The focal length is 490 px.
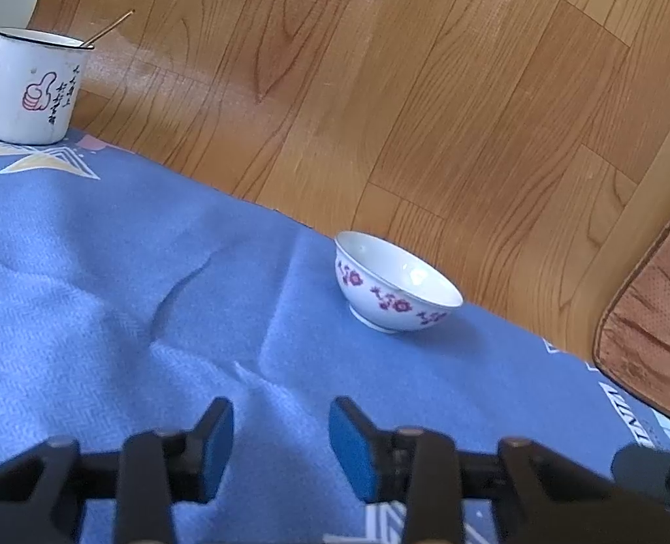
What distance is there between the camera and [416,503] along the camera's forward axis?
0.072 meters

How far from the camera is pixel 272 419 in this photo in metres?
0.194

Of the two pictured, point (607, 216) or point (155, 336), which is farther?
point (607, 216)

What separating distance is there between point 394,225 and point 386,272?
0.455 feet

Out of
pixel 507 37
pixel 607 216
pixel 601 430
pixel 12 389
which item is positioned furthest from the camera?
pixel 607 216

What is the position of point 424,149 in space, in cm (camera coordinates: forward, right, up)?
(46.5, 9.0, 12.1)

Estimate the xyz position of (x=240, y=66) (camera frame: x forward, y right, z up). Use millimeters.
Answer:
(440, -88, 202)

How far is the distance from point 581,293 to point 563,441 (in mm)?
274

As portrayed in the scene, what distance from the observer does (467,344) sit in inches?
14.04

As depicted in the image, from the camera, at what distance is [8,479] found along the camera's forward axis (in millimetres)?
68

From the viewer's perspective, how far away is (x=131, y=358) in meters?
0.185

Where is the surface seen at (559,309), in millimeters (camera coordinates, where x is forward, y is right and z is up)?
(510, 256, -40)

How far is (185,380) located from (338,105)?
1.117ft

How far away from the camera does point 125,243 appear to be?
0.855 ft

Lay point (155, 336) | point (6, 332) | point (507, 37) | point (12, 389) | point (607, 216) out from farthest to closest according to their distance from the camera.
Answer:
point (607, 216) → point (507, 37) → point (155, 336) → point (6, 332) → point (12, 389)

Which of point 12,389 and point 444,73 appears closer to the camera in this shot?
point 12,389

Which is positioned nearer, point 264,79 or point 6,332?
point 6,332

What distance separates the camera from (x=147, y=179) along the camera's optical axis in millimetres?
357

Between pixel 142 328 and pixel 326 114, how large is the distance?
32.1 centimetres

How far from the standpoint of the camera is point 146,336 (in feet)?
0.660

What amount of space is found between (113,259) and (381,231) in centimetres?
28.0

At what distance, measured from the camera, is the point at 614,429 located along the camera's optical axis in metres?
0.346

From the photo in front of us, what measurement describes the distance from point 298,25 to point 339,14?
0.131 ft
